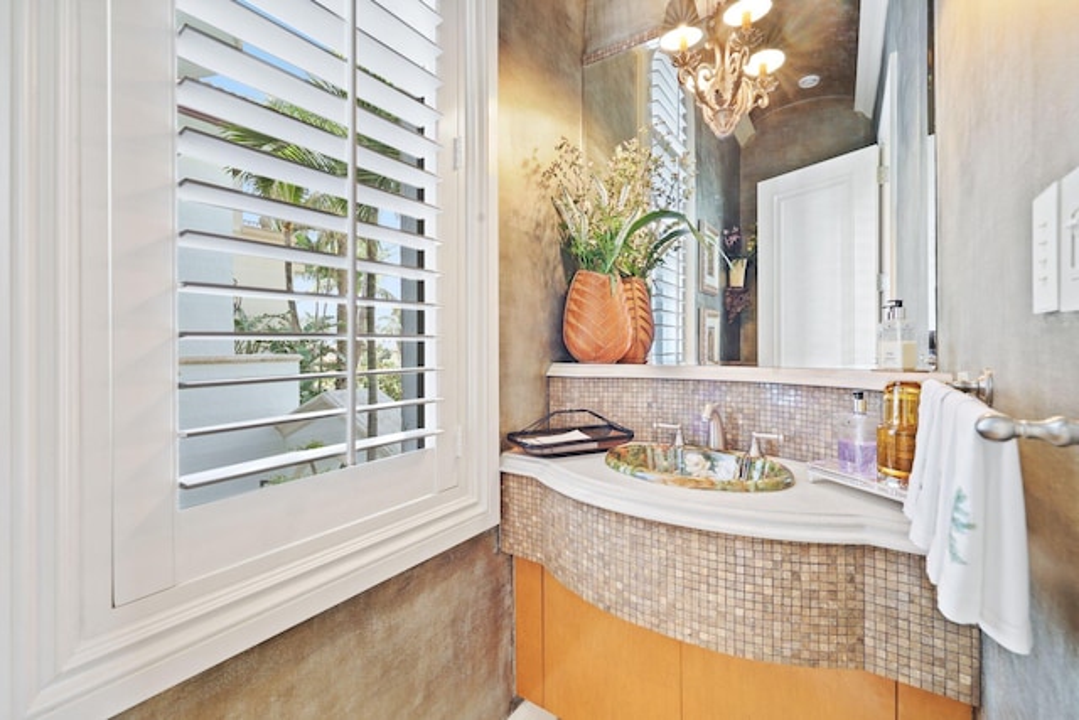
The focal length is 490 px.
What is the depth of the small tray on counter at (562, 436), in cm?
142.7
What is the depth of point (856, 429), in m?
1.01
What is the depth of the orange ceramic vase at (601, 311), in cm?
154.7
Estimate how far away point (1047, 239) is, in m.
0.51
